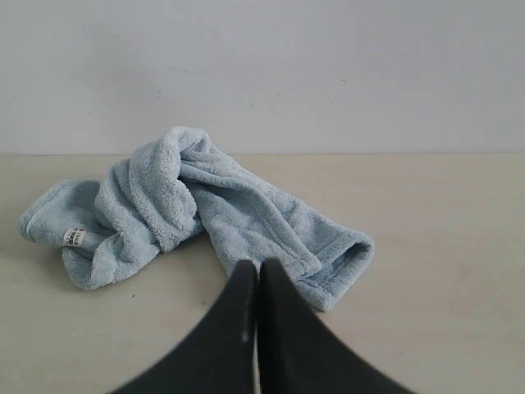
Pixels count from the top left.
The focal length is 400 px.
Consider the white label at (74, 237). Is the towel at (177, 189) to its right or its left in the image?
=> right
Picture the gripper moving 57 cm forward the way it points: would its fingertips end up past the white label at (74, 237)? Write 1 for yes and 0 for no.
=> 1
